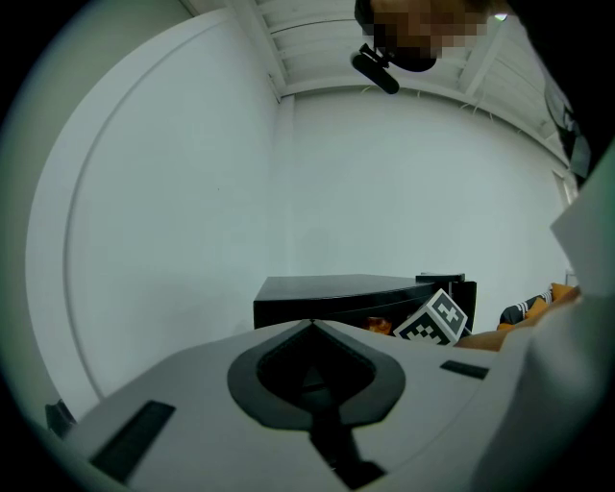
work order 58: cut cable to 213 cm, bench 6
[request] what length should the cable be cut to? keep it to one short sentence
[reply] the cable should be cut to 213 cm.
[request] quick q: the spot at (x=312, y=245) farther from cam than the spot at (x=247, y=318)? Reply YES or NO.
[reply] YES
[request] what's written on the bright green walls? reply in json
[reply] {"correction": "the walls are white or pale grey, not bright green", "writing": "none that i can see"}
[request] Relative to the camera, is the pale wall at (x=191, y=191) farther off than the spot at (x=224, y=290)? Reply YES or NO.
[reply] NO
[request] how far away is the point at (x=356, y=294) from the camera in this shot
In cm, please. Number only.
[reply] 16.7
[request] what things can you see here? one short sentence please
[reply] i can see white walls, a ceiling with beams, a black boxy object, a cube with black and white markers, a pale surface with dark parts up close, and part of a person with a blurred face.
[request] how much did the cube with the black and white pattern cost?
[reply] i can't tell what the cube cost from a photo.
